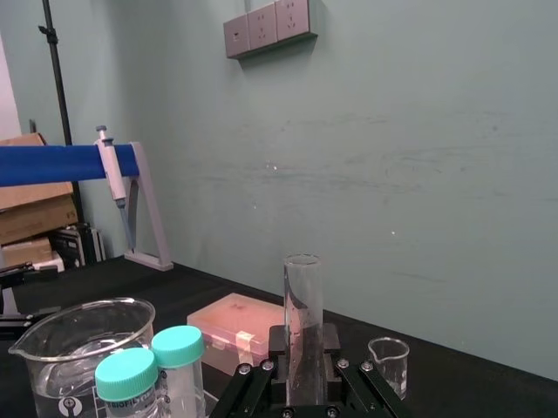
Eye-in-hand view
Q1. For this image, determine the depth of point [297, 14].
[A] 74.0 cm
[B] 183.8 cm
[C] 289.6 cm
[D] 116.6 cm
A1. [A]

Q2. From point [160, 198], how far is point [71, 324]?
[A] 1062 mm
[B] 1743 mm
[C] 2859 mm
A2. [A]

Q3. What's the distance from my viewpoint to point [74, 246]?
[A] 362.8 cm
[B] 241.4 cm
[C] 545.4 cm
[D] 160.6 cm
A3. [D]

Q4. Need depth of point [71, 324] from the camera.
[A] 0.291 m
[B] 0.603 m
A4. [A]

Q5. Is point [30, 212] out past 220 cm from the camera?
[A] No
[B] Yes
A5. [A]

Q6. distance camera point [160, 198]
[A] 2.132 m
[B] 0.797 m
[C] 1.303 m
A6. [C]

